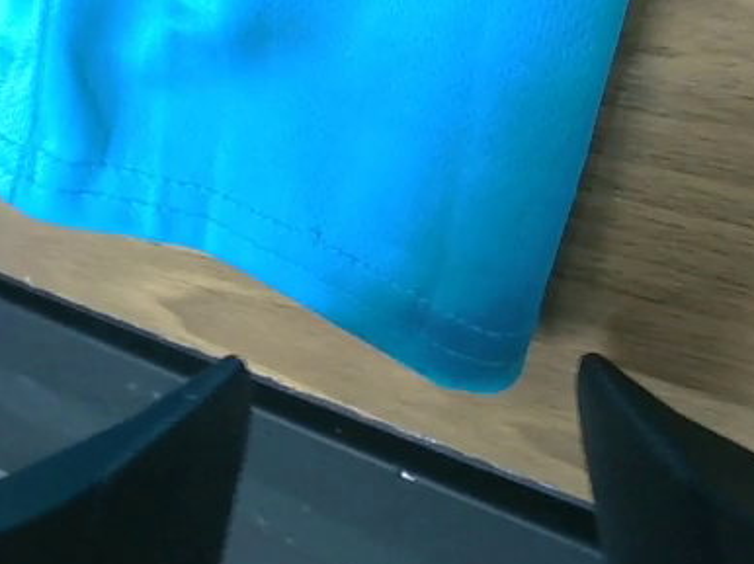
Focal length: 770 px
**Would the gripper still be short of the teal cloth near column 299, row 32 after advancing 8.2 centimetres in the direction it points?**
No

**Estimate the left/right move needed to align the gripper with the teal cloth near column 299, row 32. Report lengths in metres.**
0.018 metres to the left or so.

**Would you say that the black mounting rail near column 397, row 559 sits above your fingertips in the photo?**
No.

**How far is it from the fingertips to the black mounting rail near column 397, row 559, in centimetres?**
11.2 centimetres.

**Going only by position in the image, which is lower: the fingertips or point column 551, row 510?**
In the image, point column 551, row 510 appears lower than the fingertips.

